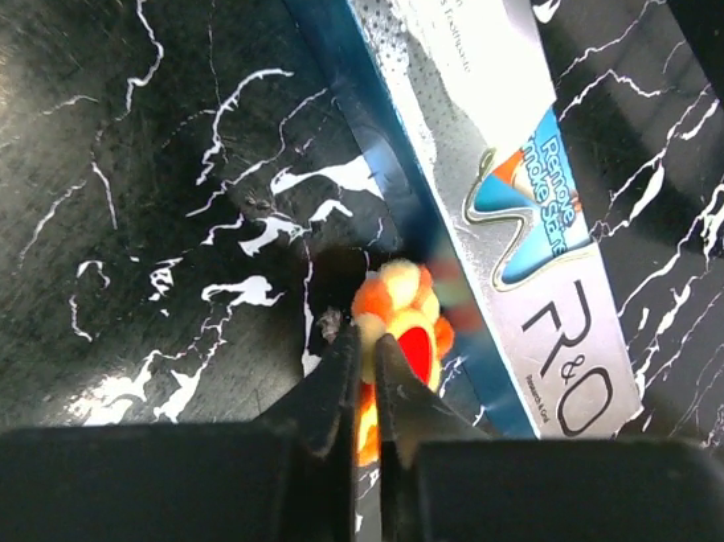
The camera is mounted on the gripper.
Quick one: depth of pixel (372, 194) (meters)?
Approximately 0.166 m.

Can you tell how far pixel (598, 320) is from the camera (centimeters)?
Roughly 17.1 cm.

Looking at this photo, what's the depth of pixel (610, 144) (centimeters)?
20.4 cm, roughly.

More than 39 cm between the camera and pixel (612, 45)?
nope

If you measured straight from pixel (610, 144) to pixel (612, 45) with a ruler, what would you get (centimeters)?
3.7 cm

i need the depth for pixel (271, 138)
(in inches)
5.8 in, roughly.

